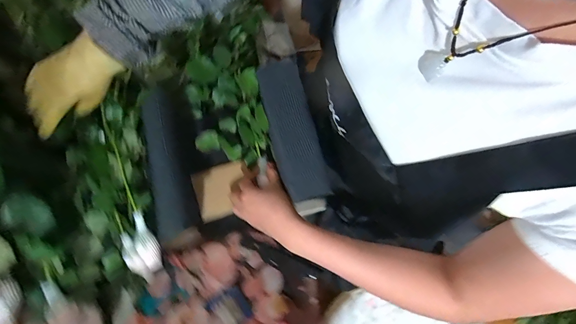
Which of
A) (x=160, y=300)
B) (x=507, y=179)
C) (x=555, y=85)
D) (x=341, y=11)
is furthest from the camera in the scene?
(x=160, y=300)

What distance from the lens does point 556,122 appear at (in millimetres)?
176

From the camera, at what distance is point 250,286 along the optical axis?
52.4cm

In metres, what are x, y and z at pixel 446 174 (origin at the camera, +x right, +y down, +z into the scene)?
(0.122, 0.009, 0.229)

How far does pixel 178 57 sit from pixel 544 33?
24.62 inches

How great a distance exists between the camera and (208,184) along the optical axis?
513 millimetres

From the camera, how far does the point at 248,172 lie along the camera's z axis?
0.52m

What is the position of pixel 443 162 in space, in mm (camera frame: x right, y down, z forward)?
(120, 0, 231)

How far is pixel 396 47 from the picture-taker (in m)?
0.24

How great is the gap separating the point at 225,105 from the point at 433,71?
418 millimetres

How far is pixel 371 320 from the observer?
100.6cm

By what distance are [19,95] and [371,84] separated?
576mm

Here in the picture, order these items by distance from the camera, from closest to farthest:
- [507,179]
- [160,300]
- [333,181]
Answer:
1. [507,179]
2. [333,181]
3. [160,300]

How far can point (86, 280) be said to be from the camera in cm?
47.8

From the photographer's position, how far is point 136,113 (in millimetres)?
528

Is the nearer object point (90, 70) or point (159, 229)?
point (90, 70)

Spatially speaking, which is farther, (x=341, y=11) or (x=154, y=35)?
(x=154, y=35)

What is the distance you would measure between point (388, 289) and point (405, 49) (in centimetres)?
29.0

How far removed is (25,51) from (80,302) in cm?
43.0

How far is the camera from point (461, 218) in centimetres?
21.8

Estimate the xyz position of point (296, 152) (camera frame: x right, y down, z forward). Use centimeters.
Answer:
(1.2, -1.3, 42.2)

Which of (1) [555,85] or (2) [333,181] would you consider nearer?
(1) [555,85]

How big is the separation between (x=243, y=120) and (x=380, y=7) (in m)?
0.32
